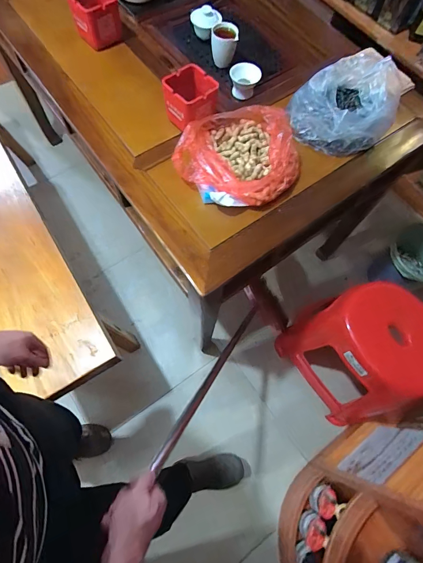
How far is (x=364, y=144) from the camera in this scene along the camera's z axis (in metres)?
0.779

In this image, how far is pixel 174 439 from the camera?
0.581m

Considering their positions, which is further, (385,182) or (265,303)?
(265,303)

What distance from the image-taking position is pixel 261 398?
1.284 m

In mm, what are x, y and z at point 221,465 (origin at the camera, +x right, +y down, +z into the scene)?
(32, 622, 1096)

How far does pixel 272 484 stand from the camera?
115.9cm

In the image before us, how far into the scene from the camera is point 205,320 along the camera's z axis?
1.381 metres

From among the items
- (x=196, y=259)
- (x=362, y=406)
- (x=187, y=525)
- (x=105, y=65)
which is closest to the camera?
(x=196, y=259)

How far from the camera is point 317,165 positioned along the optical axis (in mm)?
761

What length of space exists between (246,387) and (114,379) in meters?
0.538

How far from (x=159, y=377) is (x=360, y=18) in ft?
6.259

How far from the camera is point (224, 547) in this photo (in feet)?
3.668

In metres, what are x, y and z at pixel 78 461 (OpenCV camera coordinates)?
(-0.476, 0.644, 1.157)

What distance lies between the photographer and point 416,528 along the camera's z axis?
2.312 feet

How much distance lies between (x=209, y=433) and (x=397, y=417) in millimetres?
714

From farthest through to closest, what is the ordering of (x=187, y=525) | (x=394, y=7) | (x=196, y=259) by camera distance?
(x=394, y=7)
(x=187, y=525)
(x=196, y=259)

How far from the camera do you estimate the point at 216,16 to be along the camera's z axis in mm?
916

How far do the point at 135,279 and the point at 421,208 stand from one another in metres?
1.436

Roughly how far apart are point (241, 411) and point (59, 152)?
5.309ft

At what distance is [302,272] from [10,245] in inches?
49.70

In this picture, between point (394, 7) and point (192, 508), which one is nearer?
point (192, 508)

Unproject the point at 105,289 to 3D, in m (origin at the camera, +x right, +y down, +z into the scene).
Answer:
(-0.478, 0.035, 1.467)

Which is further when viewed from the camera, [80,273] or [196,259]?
[80,273]
